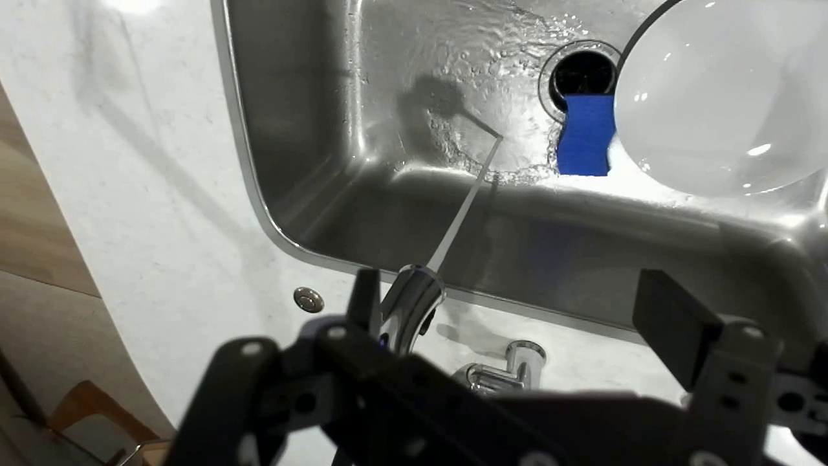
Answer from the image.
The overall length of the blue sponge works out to 11 centimetres.
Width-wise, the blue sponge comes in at 7 centimetres.
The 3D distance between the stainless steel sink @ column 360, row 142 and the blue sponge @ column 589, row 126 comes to 35 centimetres.
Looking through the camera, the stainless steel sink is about 78 centimetres away.
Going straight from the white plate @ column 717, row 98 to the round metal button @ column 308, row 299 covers 59 centimetres.
